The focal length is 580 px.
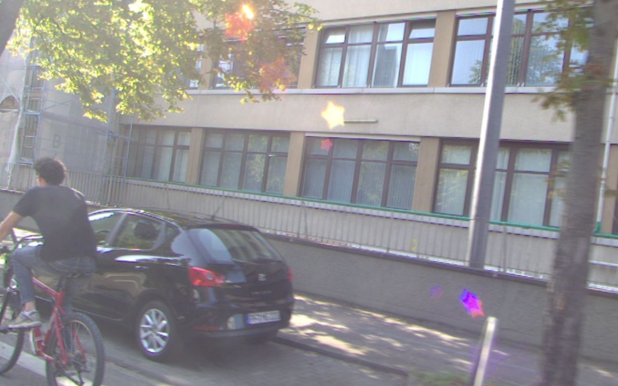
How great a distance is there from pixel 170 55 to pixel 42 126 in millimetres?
17308

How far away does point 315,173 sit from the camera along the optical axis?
75.7ft

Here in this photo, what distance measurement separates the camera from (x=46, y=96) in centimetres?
2804

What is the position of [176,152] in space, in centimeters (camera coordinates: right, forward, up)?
(-610, 2831, 181)

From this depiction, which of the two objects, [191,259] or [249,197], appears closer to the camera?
[191,259]

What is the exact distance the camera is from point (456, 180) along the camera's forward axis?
19.4m

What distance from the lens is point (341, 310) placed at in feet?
31.4

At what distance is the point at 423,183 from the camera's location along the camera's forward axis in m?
19.6

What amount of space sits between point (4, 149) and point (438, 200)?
878 inches

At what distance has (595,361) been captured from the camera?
7.44m

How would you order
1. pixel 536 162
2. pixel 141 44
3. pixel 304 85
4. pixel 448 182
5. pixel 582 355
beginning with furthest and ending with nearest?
pixel 304 85 > pixel 448 182 > pixel 536 162 > pixel 141 44 > pixel 582 355

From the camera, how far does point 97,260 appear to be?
4.32 m

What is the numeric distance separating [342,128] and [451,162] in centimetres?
444

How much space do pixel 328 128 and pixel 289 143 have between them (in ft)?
6.49

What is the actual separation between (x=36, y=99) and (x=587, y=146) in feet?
95.9

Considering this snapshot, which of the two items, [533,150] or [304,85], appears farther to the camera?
[304,85]

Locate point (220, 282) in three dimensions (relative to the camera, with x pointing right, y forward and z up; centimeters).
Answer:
(-87, 594, -87)

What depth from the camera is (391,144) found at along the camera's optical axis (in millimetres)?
20727

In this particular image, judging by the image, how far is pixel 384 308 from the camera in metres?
9.65

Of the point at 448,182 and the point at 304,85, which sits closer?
the point at 448,182

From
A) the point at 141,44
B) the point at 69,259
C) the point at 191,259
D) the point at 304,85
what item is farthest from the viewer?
the point at 304,85

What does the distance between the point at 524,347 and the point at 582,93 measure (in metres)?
4.78

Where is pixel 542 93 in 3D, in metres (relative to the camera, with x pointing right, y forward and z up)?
(1.86, 4.49, 0.77)
